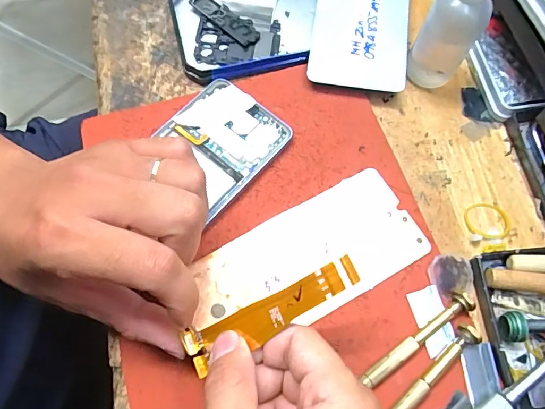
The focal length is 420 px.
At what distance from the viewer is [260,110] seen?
0.301 m

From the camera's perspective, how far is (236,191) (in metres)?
0.278

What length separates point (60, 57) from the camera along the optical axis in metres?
0.882

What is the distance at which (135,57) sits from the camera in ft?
1.086

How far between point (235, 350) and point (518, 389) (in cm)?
15.2

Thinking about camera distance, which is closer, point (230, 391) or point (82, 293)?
point (230, 391)

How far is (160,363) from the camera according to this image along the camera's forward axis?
0.245 metres

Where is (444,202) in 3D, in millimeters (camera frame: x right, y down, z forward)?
(116, -1, 286)

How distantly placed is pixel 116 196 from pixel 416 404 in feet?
0.629

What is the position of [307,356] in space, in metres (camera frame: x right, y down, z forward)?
(0.016, 0.069, 0.191)

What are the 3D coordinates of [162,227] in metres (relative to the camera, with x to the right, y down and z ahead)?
(-0.048, 0.010, 0.187)

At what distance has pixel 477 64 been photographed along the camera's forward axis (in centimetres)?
30.3

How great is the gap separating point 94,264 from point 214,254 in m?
0.098

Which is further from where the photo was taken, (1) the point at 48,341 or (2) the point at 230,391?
(1) the point at 48,341

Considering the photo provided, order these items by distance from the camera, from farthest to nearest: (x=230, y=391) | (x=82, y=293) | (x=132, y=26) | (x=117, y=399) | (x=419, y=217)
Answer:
(x=132, y=26), (x=419, y=217), (x=117, y=399), (x=82, y=293), (x=230, y=391)

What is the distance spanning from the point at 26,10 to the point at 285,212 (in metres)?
1.354

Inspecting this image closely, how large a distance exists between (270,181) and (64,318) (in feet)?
0.628

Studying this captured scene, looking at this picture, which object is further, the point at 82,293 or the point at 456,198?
the point at 456,198

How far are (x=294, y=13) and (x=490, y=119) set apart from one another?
17.4 centimetres

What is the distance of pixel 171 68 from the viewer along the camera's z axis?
327 mm

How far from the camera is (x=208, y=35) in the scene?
333 millimetres

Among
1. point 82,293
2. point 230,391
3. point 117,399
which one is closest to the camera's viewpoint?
point 230,391

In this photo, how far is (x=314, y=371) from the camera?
7.25 inches
